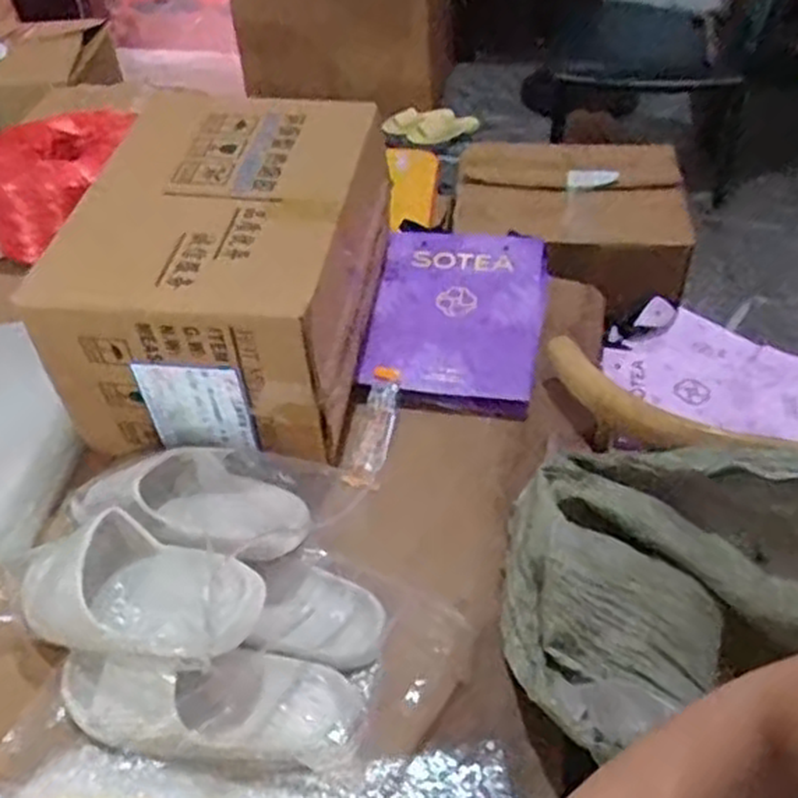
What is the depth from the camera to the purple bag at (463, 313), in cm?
104.4
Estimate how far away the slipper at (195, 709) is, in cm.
72.6
